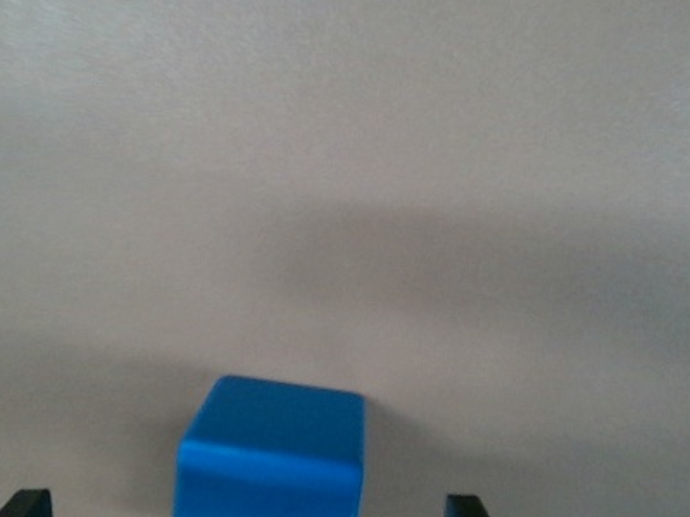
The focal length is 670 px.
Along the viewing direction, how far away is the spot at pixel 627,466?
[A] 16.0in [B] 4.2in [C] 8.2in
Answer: [C]
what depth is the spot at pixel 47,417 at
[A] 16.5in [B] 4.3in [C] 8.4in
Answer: [C]
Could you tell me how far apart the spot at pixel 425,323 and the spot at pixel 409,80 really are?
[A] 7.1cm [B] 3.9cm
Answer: [A]
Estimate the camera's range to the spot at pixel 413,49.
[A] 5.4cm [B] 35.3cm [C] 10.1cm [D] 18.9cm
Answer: [D]
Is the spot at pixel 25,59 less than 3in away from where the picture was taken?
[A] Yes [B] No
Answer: [B]
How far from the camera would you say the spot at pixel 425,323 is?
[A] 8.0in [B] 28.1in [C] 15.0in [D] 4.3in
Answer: [A]
